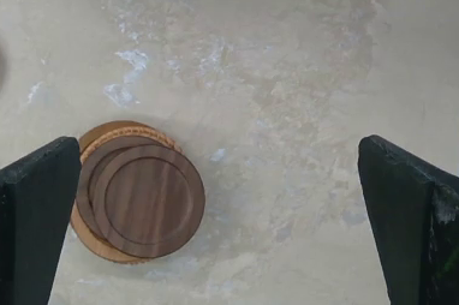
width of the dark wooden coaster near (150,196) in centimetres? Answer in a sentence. It's about 8.6cm across.
